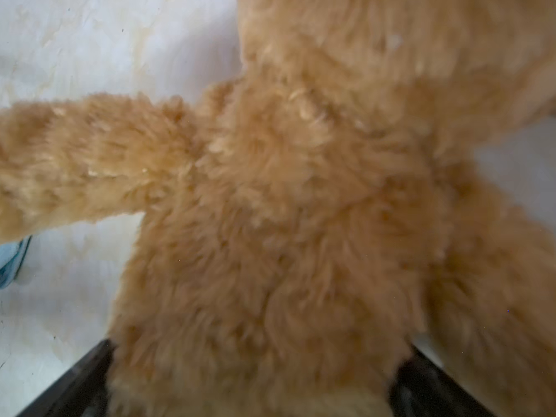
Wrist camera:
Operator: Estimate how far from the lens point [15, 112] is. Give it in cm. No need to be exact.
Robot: 8
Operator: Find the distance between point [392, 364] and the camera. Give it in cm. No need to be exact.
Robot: 8
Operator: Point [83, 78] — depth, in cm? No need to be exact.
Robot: 25
